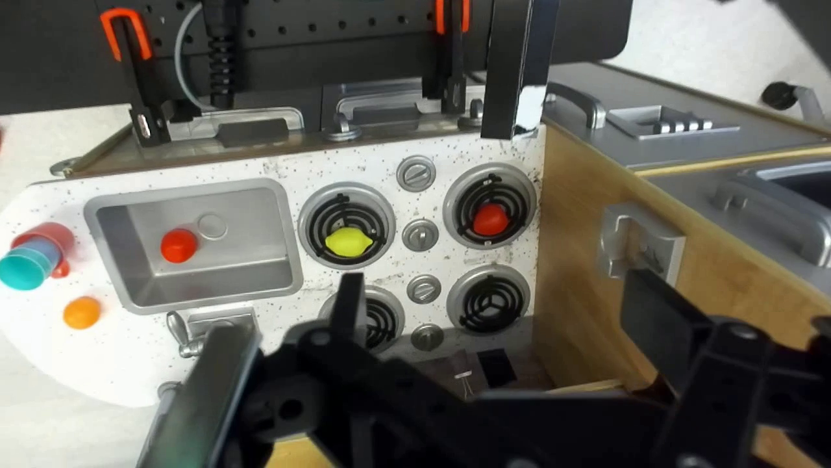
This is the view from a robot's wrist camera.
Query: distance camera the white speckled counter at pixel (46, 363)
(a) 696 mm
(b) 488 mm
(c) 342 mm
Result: (a)
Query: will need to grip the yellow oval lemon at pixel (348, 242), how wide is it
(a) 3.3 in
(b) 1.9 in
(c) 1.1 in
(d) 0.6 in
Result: (b)
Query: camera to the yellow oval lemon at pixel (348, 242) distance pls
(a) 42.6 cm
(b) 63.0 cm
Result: (b)
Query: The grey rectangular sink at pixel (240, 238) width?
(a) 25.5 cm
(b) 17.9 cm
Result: (a)
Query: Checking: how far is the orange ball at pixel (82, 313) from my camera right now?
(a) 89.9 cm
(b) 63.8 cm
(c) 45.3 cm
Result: (b)
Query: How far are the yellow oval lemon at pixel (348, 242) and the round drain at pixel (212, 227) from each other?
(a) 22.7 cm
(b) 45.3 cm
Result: (a)
